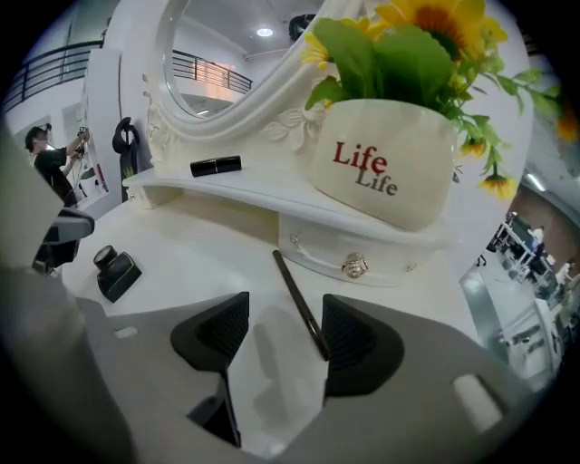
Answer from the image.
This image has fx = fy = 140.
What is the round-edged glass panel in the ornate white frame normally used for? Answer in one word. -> Reflection
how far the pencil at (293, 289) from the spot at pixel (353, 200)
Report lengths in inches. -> approx. 4.1 inches
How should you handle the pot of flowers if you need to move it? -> Grip the pot, keeping it upright.
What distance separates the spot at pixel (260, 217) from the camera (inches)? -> approx. 9.9 inches
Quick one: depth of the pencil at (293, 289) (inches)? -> approx. 5.4 inches
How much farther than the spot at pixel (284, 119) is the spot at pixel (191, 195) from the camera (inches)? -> approx. 6.3 inches
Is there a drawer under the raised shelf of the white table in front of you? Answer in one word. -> Yes
